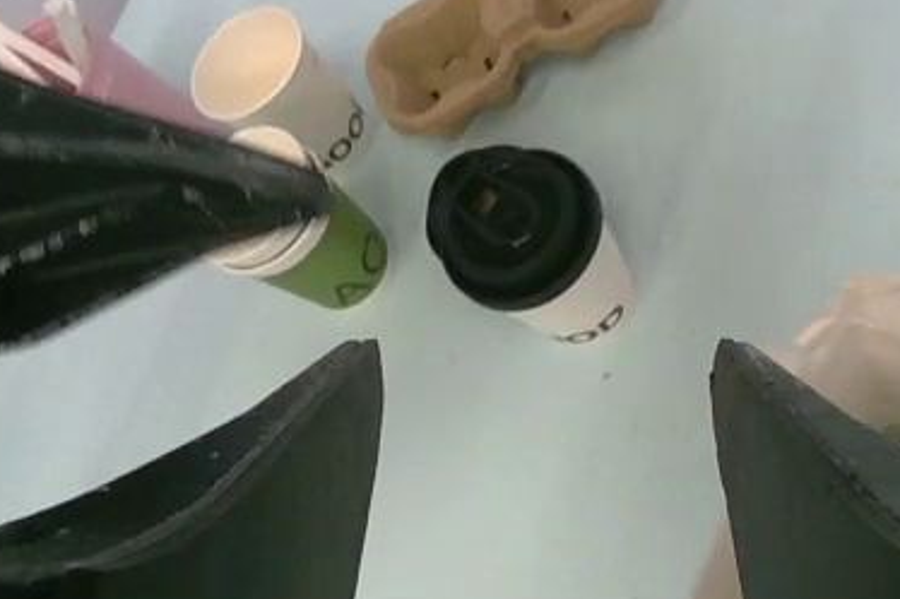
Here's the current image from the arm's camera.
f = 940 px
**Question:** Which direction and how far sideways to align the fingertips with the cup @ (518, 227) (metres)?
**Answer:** Left 0.010 metres

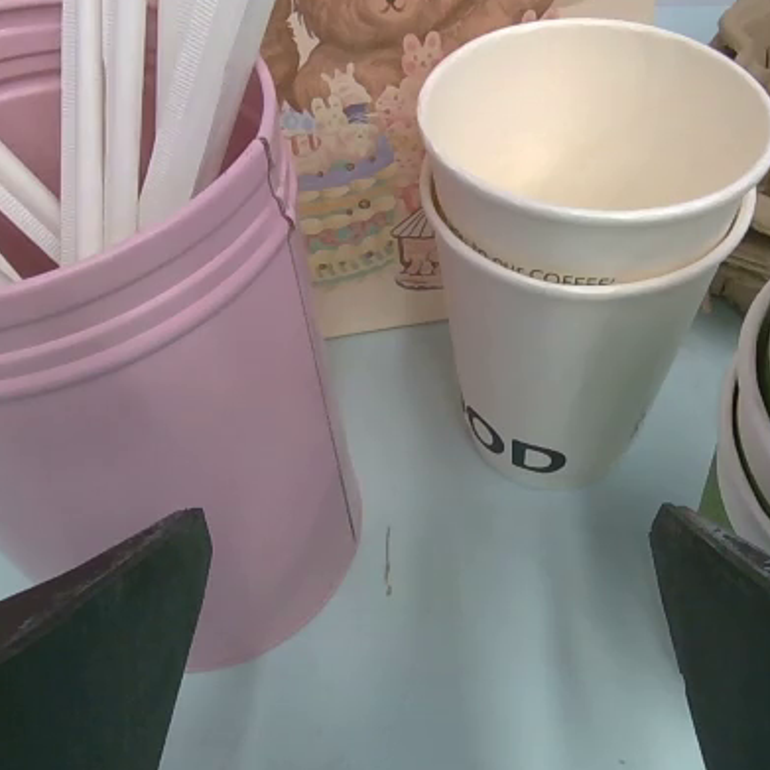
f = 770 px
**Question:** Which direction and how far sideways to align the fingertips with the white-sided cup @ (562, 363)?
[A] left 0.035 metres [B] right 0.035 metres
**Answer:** B

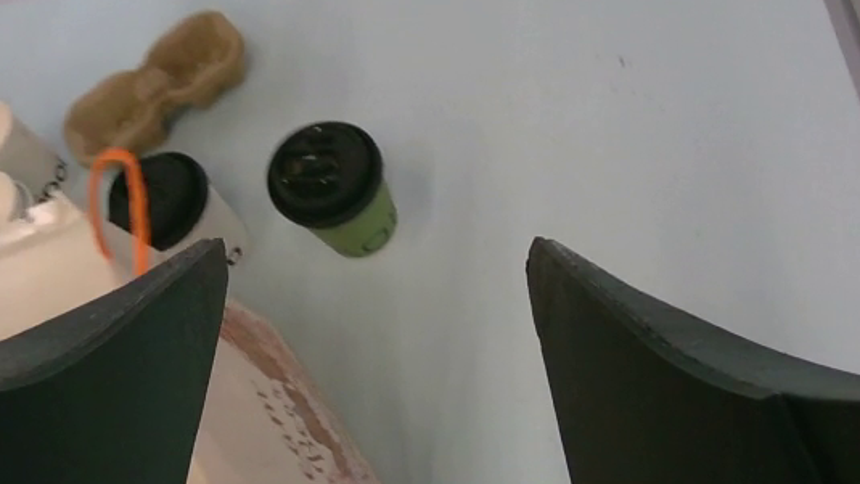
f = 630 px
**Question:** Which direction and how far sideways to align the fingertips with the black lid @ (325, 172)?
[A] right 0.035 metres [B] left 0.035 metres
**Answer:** B

